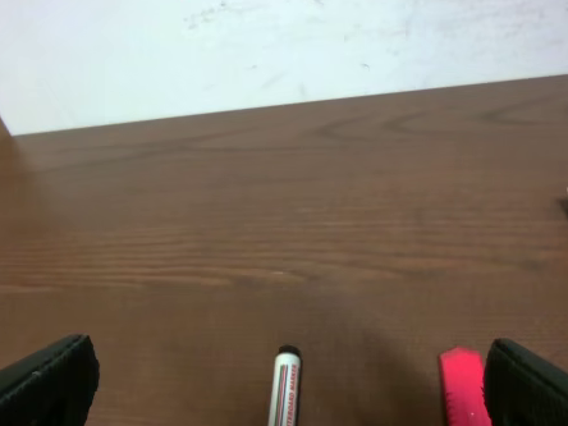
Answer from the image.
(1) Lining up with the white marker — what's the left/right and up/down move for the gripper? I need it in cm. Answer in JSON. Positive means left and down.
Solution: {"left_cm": -0.2, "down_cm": 13.0}
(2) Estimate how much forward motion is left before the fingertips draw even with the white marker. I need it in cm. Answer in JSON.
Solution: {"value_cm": 9.0}
